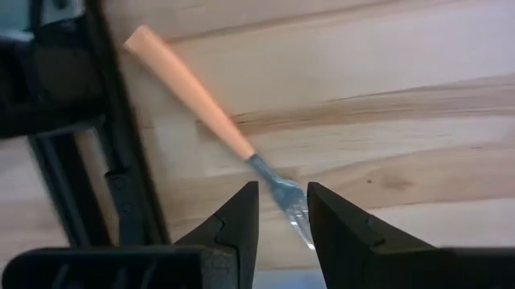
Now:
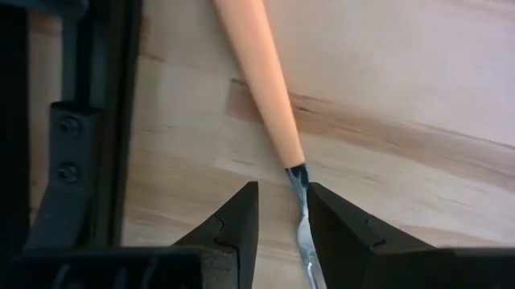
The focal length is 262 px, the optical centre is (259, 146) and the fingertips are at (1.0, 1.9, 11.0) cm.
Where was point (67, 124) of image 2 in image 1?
[116, 182]
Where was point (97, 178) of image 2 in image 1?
[143, 207]
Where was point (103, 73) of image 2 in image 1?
[124, 148]
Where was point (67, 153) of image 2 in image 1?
[121, 198]
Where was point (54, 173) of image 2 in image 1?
[120, 212]
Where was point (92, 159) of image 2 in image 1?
[136, 196]
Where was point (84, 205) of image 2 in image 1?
[142, 225]
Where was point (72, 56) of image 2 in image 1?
[106, 145]
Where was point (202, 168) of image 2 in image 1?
[199, 180]
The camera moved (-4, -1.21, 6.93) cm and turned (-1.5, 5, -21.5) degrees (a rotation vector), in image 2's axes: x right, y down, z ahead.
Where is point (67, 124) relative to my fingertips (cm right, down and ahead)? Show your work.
In image 1: (116, 182)
Lens distortion: small
Corrected for the turn = (116, 182) rotated by (1.5, -5, 21.5) degrees = (83, 115)
Disparity in x = 83 − 67 = 16 px
Pixels from centre = 83 − 259 = -176 px
Depth = (focal length × move right − pixels from centre × move ahead) ÷ disparity = (262 × (-4) − (-176) × 6.93) ÷ 16 = (-1048 − (-1219.68)) ÷ 16 = 171.68 ÷ 16 = 10.7 cm
Right of the camera = (x − centre x) × depth ÷ focal length = (67 − 259) × 10.7 ÷ 262 = -7.8 cm
Down from the camera = (y − centre y) × depth ÷ focal length = (124 − 146) × 10.7 ÷ 262 = -0.9 cm
From the fingertips = (right, down, depth) − fingertips = (-7.8, -0.9, 10.7) − (1.0, 1.9, 11.0) = (-8.8, -2.8, -0.3) cm
Is that point where the fingertips would close? no
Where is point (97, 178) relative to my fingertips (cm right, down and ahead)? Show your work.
In image 1: (143, 207)
Lens distortion: small
Corrected for the turn = (143, 207) rotated by (1.5, -5, 21.5) degrees = (102, 150)
Disparity in y = 150 − 178 = -28 px
Pixels from centre = 150 − 146 = 4 px
Depth = (focal length × move down − pixels from centre × move ahead) ÷ disparity = (262 × (-1.21) − 4 × 6.93) ÷ (-28) = (-317.02 − 27.72) ÷ (-28) = -344.74 ÷ (-28) = 12.3 cm
Right of the camera = (x − centre x) × depth ÷ focal length = (97 − 259) × 12.3 ÷ 262 = -7.6 cm
Down from the camera = (y − centre y) × depth ÷ focal length = (178 − 146) × 12.3 ÷ 262 = 1.5 cm
From the fingertips = (right, down, depth) − fingertips = (-7.6, 1.5, 12.3) − (1.0, 1.9, 11.0) = (-8.6, -0.4, 1.3) cm
Is that point where the fingertips would close? no
